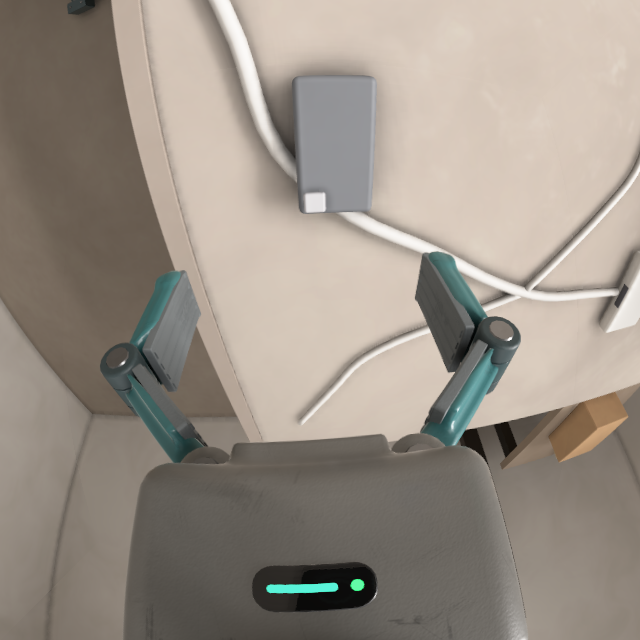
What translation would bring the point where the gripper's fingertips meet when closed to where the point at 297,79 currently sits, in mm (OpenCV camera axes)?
(-12, -175, 76)

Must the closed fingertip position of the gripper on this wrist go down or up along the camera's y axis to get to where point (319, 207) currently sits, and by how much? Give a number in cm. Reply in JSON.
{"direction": "up", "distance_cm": 8.6}

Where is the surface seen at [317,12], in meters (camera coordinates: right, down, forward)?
(-0.002, -0.262, 0.192)

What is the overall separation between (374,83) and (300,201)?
12.7 centimetres

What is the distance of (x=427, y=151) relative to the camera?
28.8cm

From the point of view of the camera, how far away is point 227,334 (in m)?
0.450

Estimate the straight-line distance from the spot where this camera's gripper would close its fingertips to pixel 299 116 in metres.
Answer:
0.180

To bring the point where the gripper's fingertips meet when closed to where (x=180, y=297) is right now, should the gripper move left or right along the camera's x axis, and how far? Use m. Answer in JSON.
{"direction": "left", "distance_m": 0.048}

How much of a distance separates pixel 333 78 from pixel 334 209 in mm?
122

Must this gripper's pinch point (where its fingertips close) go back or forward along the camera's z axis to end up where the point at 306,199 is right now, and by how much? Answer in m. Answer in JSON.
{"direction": "forward", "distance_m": 0.145}

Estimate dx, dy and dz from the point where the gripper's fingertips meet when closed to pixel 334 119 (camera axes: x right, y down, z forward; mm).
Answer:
(18, -150, 101)

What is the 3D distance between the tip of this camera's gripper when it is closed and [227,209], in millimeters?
231

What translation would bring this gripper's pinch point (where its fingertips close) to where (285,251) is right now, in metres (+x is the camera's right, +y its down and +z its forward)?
(-0.033, -0.062, 0.229)

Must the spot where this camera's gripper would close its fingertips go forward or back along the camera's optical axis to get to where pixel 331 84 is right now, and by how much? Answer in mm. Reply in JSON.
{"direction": "forward", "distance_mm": 79}

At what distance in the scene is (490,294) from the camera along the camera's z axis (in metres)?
0.426

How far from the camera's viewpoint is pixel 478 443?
155.9cm

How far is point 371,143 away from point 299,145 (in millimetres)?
62

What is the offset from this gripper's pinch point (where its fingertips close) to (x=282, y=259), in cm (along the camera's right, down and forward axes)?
(-3.7, -5.4, 23.6)

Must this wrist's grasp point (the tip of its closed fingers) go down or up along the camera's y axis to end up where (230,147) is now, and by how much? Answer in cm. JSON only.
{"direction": "up", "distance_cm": 14.9}

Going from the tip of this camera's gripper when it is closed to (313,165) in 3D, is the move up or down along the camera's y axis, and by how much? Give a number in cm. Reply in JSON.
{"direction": "up", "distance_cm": 11.9}
